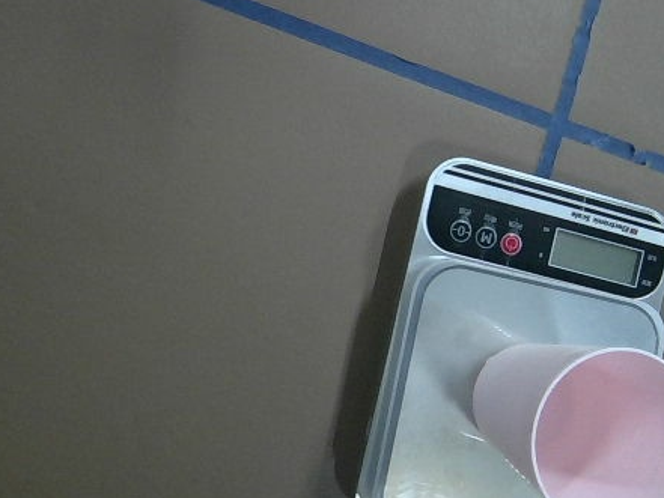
the surface at (38, 479) to the surface at (559, 242) straight line:
31 centimeters.
depth to the surface at (185, 294):
37 centimeters.
sensor-to-surface at (559, 242) distance:
40 centimeters.
depth of the surface at (106, 227):
36 centimeters.
depth to the surface at (462, 468):
38 centimeters.
distance between the surface at (106, 227) and the surface at (612, 316):
28 centimeters.
the surface at (74, 403) depth (from camera):
36 centimeters.
the surface at (185, 294) ↔ the surface at (462, 468) distance:
18 centimeters.
